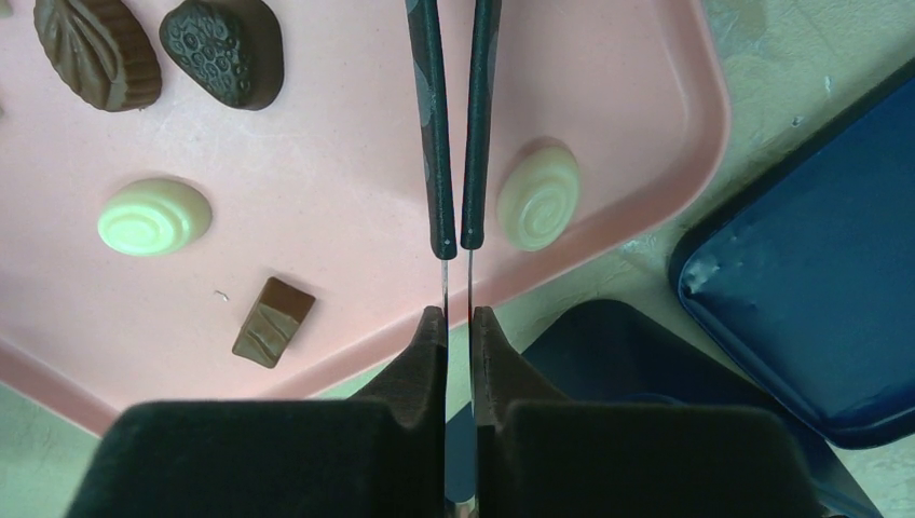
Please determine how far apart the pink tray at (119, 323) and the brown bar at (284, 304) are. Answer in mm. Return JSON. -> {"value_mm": 81}
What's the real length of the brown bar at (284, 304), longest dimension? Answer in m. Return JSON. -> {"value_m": 0.036}
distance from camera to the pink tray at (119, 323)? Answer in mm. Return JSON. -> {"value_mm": 201}
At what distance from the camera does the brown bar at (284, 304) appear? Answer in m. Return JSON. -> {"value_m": 0.184}
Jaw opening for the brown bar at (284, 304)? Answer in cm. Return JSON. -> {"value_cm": 1.8}
